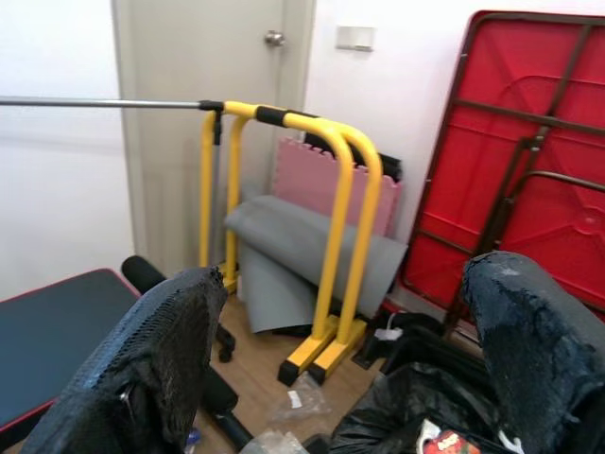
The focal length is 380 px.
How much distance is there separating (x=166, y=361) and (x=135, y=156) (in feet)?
3.894

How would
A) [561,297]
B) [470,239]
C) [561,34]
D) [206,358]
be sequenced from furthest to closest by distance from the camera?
[470,239]
[561,34]
[206,358]
[561,297]

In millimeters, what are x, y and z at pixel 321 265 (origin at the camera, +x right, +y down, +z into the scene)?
(58, 134, 1227)

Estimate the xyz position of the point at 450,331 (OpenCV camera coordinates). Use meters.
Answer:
(0.463, 0.342, 1.210)

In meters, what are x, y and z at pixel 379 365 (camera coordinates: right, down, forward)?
(0.256, 0.481, 1.297)

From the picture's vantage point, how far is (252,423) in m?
1.041

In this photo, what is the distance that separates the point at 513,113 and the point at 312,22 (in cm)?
81.0

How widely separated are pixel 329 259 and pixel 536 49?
75.7 centimetres

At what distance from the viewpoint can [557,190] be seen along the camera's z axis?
3.198ft

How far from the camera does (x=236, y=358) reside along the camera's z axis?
4.063 feet

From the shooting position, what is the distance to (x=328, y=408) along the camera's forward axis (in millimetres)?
1103

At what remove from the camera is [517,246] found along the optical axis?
107.2 cm

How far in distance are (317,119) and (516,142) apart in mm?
532

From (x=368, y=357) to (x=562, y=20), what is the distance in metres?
1.081

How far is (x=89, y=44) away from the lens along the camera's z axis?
0.939m

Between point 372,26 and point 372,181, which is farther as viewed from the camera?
point 372,26

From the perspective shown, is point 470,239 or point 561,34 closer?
point 561,34

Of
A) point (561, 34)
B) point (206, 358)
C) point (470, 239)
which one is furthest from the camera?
point (470, 239)

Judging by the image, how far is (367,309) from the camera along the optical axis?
124.2cm

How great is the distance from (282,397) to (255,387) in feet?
0.282

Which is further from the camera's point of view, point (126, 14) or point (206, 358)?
point (126, 14)

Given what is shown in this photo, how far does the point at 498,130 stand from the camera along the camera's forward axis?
1.032 meters

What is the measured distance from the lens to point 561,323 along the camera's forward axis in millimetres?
66
